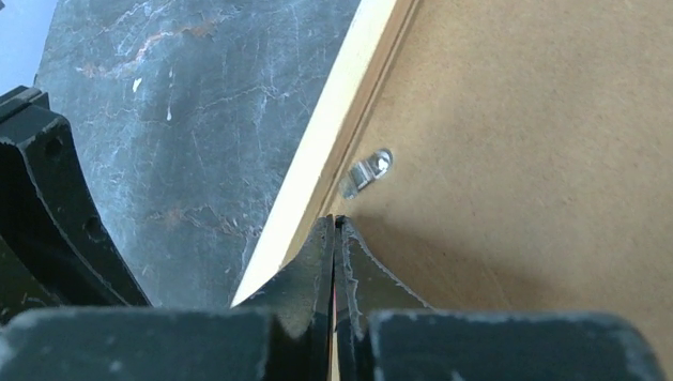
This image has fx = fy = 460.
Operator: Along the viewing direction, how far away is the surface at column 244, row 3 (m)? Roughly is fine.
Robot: Somewhere near 0.22 m.
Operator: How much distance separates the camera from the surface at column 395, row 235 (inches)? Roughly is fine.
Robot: The depth is 6 in.
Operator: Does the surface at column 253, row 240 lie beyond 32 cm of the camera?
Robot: no
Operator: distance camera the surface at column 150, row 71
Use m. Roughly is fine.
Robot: About 0.27 m from the camera.
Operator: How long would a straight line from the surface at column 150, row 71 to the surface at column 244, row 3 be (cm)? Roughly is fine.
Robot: Just about 9 cm.
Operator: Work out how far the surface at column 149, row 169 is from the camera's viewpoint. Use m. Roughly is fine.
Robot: About 0.26 m from the camera.
